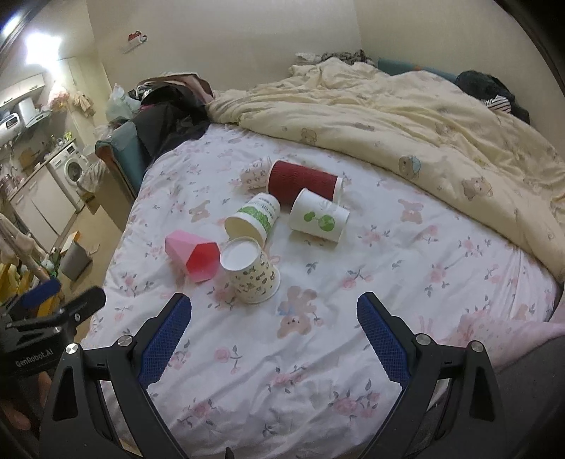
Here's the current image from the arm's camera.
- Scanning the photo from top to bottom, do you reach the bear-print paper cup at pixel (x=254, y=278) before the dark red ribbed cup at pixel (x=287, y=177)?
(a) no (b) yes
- (a) no
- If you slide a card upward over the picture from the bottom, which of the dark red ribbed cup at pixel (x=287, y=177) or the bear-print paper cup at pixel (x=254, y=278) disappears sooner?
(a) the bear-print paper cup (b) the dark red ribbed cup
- (a) the bear-print paper cup
